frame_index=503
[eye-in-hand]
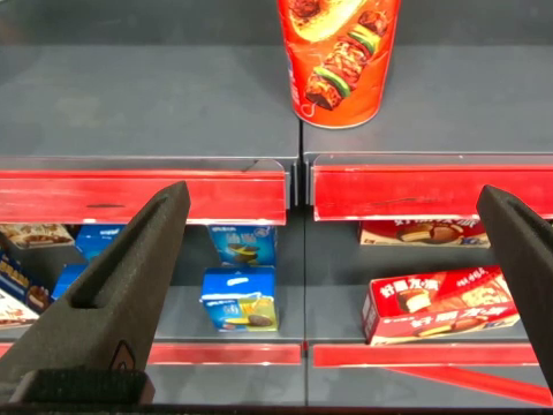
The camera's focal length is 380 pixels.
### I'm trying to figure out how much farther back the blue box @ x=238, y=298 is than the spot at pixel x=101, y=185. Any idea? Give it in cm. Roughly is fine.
19 cm

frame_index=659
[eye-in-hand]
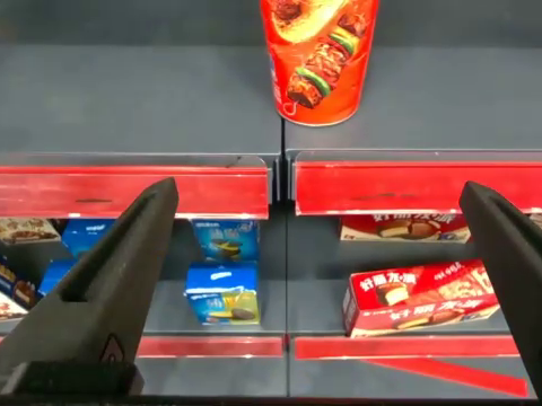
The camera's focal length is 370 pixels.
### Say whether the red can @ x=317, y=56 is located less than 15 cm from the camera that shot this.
no

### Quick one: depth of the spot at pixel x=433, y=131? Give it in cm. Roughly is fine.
25 cm

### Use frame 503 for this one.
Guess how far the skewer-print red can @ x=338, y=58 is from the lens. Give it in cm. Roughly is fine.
22 cm

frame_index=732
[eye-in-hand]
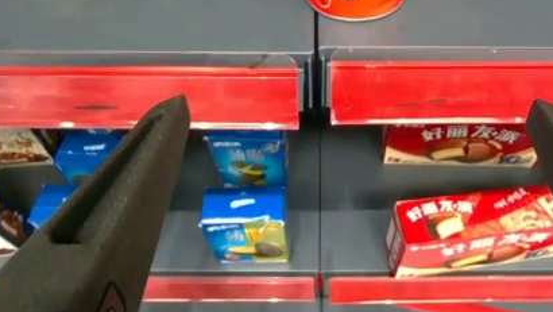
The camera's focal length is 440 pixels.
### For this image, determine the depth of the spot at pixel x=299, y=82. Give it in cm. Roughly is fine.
25 cm

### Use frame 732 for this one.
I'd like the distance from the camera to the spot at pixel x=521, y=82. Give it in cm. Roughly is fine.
24 cm

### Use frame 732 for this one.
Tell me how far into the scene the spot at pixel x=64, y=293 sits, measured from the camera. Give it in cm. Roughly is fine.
7 cm

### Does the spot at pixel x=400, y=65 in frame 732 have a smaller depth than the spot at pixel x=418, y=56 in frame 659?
yes

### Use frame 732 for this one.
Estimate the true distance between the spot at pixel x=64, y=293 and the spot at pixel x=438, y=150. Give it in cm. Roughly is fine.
55 cm

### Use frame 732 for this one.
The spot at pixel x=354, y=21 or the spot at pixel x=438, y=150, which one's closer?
the spot at pixel x=354, y=21

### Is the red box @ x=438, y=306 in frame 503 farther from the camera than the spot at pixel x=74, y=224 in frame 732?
yes

